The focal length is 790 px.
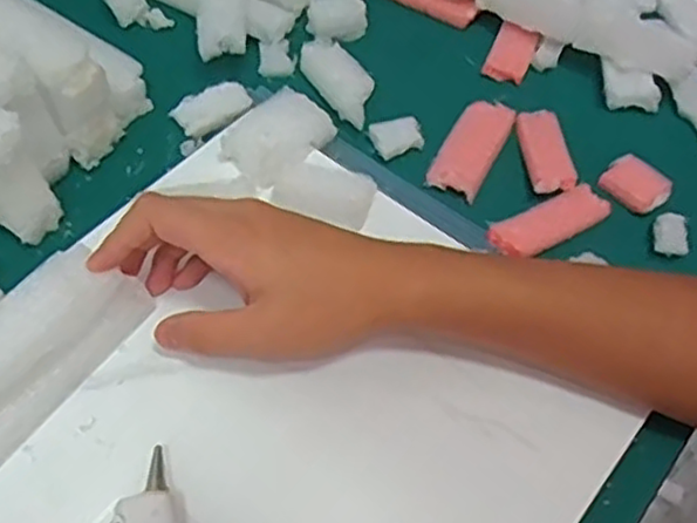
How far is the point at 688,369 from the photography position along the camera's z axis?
0.377 meters

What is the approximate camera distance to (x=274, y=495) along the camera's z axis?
1.212 ft

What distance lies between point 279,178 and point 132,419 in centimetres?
15.5

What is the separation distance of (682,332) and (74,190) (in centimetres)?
34.8

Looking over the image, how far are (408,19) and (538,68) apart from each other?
0.101 metres

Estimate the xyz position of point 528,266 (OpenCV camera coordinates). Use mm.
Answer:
(88, 3, 388)

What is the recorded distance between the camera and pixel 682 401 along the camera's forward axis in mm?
385

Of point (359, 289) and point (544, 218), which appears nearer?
point (359, 289)

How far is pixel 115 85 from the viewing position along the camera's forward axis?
49.0cm

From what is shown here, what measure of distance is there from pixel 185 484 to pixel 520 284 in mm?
186

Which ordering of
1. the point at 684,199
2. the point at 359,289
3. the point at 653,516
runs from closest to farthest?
the point at 359,289
the point at 684,199
the point at 653,516

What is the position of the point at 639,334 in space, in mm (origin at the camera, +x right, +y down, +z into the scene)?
(139, 35, 379)

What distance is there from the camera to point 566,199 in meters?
0.474

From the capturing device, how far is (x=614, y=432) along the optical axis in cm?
39.8

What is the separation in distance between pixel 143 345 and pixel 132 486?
0.240 ft

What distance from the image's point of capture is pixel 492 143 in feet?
1.637

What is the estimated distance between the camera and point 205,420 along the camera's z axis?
1.274 ft

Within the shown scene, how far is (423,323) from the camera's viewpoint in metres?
0.389

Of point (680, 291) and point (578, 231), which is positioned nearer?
point (680, 291)

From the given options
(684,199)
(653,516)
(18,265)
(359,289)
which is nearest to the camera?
(359,289)

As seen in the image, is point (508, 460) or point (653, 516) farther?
point (653, 516)

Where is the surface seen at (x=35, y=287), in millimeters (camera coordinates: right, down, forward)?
(-142, 12, 362)

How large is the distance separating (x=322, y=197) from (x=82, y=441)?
0.180 meters
